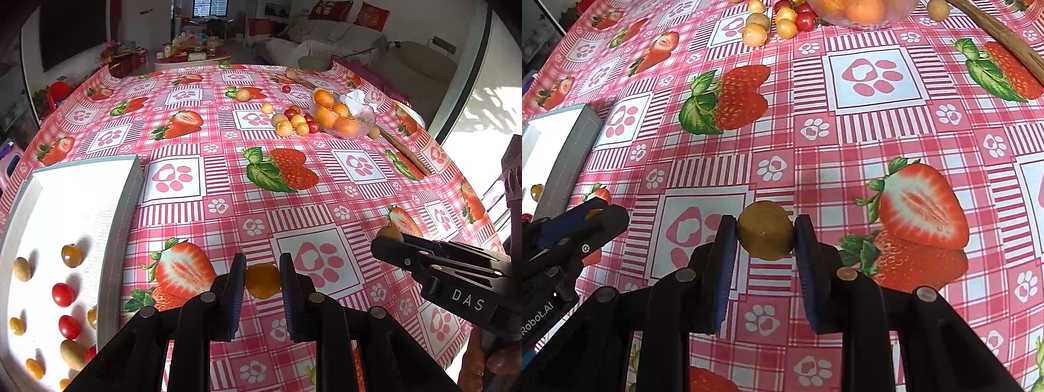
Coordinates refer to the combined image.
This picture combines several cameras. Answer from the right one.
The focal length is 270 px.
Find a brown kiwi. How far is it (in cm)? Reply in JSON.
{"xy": [766, 235], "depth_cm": 10.5}
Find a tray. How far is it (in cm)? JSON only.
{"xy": [572, 151], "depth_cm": 23.4}
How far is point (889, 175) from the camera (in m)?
0.148
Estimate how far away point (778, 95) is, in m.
0.208
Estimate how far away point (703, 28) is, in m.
0.321
